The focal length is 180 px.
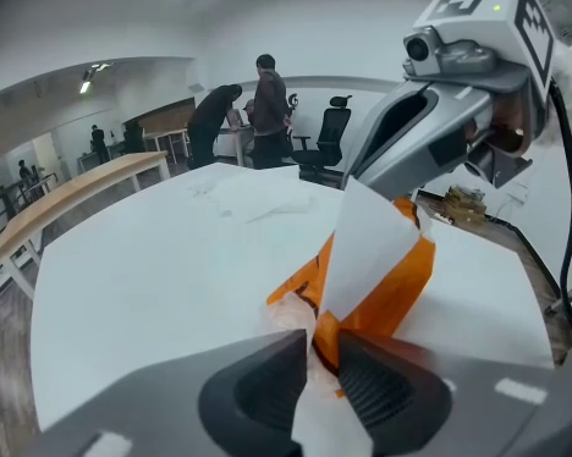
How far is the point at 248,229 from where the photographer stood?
10.71 inches

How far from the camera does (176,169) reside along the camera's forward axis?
10.614 feet

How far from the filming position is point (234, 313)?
0.531 ft

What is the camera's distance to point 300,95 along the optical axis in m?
2.253

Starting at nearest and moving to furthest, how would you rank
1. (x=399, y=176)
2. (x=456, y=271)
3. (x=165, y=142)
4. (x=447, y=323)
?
(x=399, y=176) → (x=447, y=323) → (x=456, y=271) → (x=165, y=142)

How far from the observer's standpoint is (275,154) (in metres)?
1.915

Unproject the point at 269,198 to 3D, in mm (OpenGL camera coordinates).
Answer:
(-31, 56, -347)

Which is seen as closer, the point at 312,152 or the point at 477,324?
the point at 477,324

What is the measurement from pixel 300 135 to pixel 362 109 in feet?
3.076

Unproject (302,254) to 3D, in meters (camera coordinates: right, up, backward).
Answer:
(0.019, -0.032, -0.221)

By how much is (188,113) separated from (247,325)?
4.291 m

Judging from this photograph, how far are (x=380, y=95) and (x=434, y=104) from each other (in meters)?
2.492

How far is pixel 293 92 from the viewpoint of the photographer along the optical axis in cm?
226.1

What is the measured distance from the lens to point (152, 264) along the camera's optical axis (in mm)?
223

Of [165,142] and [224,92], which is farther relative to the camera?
[165,142]

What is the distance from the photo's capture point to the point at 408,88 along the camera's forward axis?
105 millimetres

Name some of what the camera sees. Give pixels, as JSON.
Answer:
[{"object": "tissue", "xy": [363, 237]}, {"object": "pack", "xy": [396, 287]}]

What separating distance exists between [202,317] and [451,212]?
249.8 cm
